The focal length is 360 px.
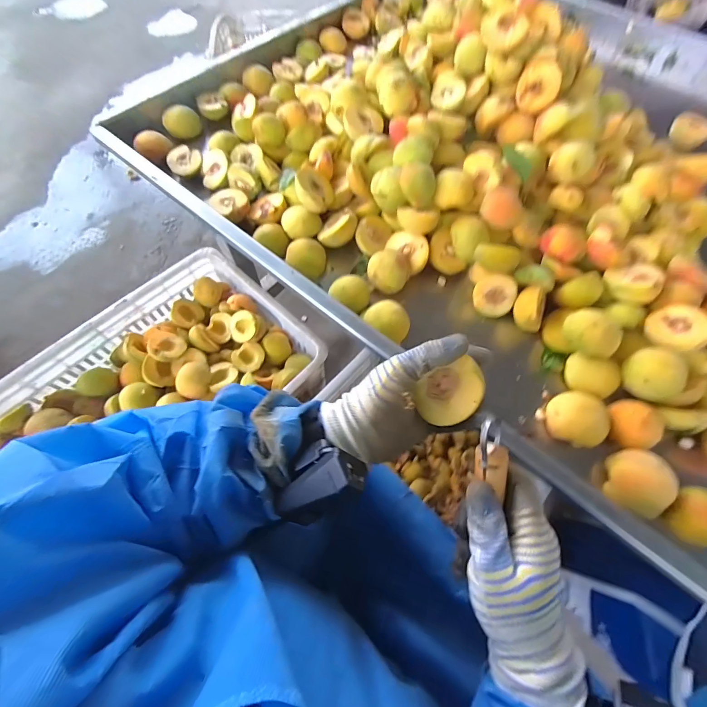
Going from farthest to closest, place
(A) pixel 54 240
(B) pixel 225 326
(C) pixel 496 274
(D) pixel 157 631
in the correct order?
1. (A) pixel 54 240
2. (B) pixel 225 326
3. (C) pixel 496 274
4. (D) pixel 157 631

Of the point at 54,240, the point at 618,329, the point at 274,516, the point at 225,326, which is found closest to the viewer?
the point at 274,516

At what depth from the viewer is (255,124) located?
1.936 feet

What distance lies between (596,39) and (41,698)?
4.232 feet

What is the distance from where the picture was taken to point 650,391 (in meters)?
0.409

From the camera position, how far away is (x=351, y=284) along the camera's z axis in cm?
48.3

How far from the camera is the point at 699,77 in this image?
0.766m

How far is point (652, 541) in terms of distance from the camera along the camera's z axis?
344 mm

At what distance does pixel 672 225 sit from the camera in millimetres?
501

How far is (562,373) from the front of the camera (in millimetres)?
467

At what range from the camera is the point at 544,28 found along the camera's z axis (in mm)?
550

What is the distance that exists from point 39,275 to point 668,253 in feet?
4.584

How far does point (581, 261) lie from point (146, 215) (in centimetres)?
116.7

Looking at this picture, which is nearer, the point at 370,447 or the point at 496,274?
the point at 370,447

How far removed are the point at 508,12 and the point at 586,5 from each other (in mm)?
515

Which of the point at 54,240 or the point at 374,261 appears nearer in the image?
the point at 374,261

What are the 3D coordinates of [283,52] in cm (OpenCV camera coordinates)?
(-14.5, -62.5, 73.8)

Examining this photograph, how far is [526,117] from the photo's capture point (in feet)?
1.836

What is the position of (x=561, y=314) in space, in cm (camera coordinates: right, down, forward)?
(27.3, -5.1, 46.6)

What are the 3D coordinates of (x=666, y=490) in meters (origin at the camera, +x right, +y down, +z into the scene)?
(0.337, 0.147, 0.382)

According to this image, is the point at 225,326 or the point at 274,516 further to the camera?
the point at 225,326

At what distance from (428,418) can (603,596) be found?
0.510 meters

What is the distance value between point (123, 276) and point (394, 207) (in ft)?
2.852
